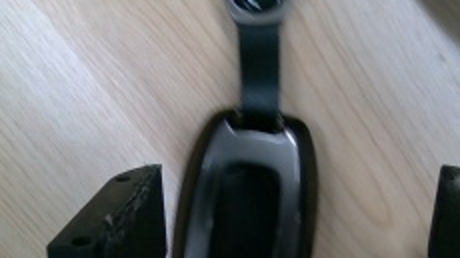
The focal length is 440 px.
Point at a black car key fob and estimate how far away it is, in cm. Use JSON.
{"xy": [247, 203], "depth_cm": 12.0}
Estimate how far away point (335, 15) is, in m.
0.127
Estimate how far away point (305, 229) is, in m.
0.122
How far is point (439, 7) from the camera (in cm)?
12.7
